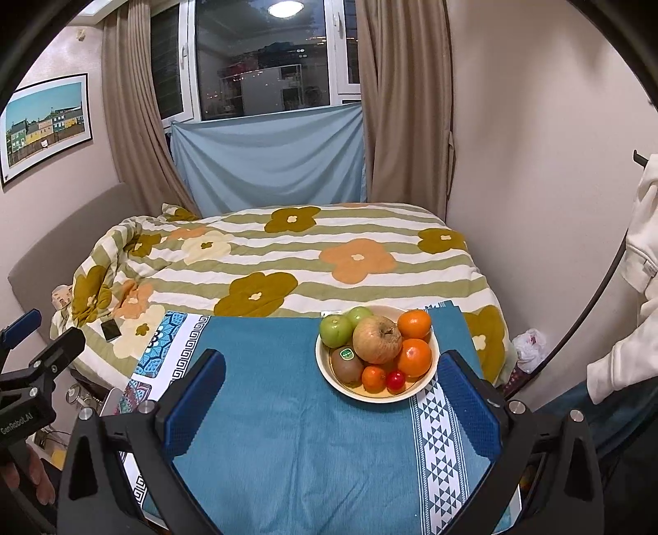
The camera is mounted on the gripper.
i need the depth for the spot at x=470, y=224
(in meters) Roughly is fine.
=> Depth: 1.14 meters.
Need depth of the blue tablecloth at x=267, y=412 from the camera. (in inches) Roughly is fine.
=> Around 13 inches.
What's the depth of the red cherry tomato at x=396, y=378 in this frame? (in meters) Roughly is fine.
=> Depth: 0.34 meters.
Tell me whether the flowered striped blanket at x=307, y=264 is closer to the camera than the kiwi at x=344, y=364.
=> no
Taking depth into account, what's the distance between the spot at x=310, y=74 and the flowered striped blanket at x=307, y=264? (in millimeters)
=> I'd say 1214 millimeters.
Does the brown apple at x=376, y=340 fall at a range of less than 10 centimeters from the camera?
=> no
